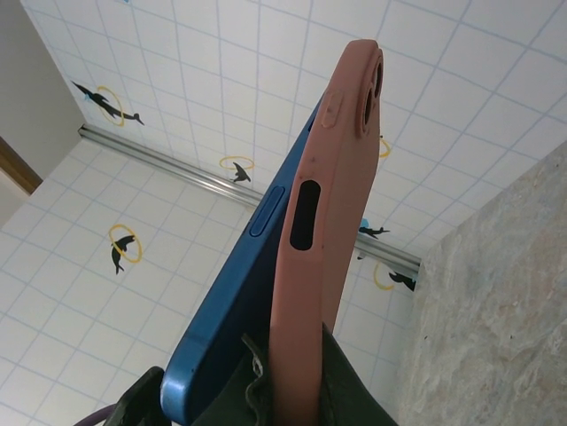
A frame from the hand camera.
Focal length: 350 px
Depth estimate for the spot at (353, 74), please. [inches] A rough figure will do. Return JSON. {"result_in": 5}
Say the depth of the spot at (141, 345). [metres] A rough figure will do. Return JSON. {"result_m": 0.73}
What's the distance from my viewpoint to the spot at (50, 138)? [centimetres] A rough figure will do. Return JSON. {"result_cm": 192}
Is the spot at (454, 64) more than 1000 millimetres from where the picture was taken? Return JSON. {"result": false}
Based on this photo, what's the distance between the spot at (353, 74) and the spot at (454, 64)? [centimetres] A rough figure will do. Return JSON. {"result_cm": 39}
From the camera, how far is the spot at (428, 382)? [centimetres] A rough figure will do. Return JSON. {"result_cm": 54}
